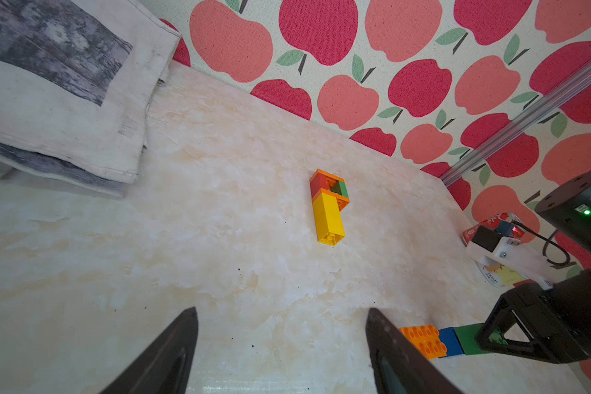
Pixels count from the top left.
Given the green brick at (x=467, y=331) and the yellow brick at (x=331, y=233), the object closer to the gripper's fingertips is the yellow brick.
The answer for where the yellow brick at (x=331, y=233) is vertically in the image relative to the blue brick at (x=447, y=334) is up.
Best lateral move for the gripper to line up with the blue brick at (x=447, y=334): right.
